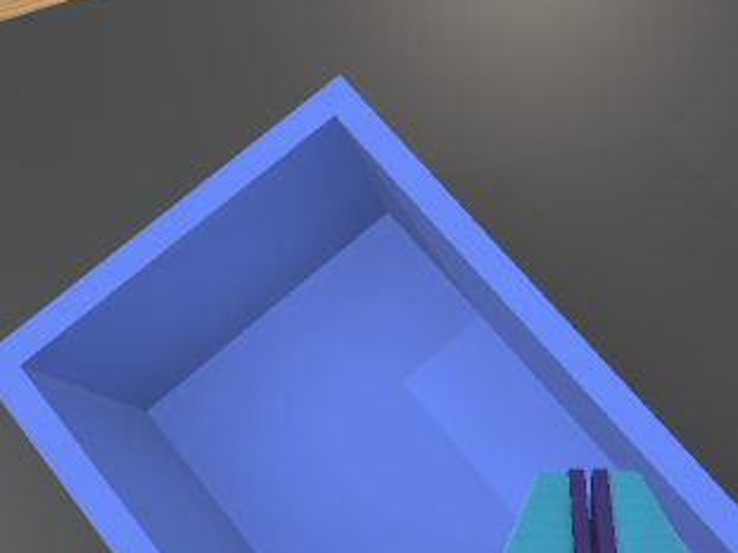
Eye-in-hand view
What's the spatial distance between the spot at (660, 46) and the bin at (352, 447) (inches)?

approx. 6.4 in

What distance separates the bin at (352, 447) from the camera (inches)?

approx. 12.6 in

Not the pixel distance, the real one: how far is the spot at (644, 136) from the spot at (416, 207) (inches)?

approx. 4.2 in

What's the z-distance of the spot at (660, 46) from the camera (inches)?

approx. 13.3 in

